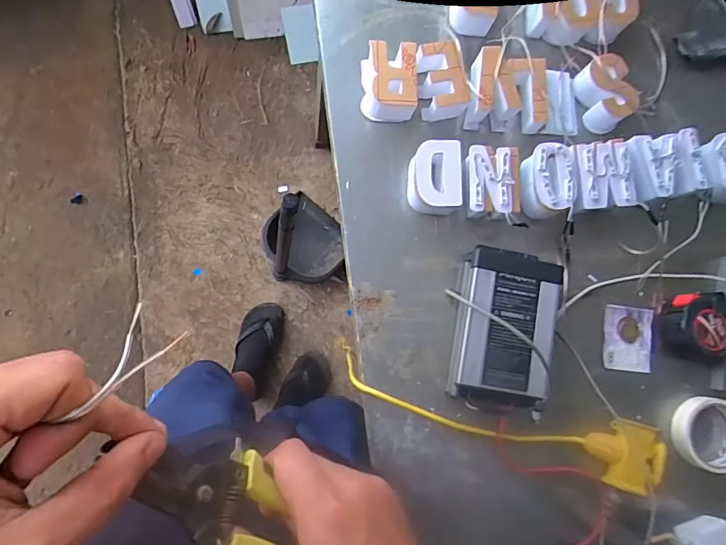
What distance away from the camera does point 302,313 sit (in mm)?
1346

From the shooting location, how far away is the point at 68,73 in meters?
1.41

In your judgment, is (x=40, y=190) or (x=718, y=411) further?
(x=40, y=190)

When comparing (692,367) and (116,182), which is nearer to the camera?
(692,367)

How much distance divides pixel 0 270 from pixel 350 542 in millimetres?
1480

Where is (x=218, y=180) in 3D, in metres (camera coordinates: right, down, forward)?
(-0.427, -0.272, 1.392)

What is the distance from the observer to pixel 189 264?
1340mm

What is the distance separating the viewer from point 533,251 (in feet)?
2.10

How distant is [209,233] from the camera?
4.472 ft

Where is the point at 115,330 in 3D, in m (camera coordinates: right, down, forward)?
(-0.686, 0.161, 1.305)

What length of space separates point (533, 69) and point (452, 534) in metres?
0.60

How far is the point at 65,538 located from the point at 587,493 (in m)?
0.60

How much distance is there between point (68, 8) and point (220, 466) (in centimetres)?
169.2

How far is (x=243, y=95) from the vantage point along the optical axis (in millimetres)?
1453

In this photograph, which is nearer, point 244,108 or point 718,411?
point 718,411

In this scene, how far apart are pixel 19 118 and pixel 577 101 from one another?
1.44m

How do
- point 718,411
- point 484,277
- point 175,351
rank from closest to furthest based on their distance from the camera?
point 484,277, point 718,411, point 175,351

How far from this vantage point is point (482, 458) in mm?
585

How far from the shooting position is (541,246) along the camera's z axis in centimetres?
63.5

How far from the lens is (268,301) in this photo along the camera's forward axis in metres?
1.36

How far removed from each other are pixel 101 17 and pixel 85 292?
83.7cm

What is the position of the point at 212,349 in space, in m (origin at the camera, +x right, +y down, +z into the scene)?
(-0.411, 0.210, 1.285)

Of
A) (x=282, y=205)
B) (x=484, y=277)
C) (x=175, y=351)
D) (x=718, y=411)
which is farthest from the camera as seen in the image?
(x=282, y=205)
